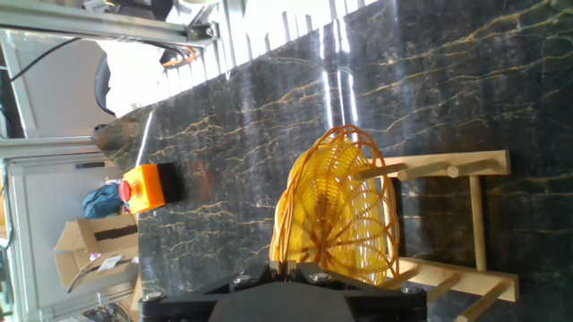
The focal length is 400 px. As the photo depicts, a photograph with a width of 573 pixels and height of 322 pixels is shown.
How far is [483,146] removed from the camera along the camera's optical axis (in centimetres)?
38.3

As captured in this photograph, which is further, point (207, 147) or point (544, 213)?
point (207, 147)

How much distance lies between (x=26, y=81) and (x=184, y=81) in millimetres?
1276

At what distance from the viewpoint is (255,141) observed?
0.605m

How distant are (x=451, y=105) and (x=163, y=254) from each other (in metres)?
0.641

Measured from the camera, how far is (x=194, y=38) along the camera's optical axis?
647 millimetres

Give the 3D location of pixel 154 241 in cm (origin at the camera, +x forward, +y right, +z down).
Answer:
(84.3, -28.0, 17.4)

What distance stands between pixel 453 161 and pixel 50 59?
181.7 cm

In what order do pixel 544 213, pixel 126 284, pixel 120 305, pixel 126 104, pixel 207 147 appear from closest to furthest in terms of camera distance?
1. pixel 544 213
2. pixel 207 147
3. pixel 126 104
4. pixel 126 284
5. pixel 120 305

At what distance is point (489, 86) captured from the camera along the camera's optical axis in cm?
37.5

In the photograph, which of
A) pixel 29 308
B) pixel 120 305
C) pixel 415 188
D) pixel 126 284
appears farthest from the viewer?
pixel 120 305

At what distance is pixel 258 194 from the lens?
0.612m

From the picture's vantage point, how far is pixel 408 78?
1.407 ft

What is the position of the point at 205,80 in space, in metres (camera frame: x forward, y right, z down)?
(0.680, -0.141, -0.128)

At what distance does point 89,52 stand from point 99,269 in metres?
1.001

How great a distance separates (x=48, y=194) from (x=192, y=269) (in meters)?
1.422

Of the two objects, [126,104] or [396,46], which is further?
[126,104]

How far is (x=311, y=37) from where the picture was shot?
51.6 centimetres

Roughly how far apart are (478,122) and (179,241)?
0.587 meters

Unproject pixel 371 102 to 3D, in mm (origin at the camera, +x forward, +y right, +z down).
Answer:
(463, 94, -63)

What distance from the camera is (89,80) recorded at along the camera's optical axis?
1.855 metres

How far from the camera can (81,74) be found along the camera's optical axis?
6.000 feet

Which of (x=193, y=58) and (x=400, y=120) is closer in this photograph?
(x=400, y=120)
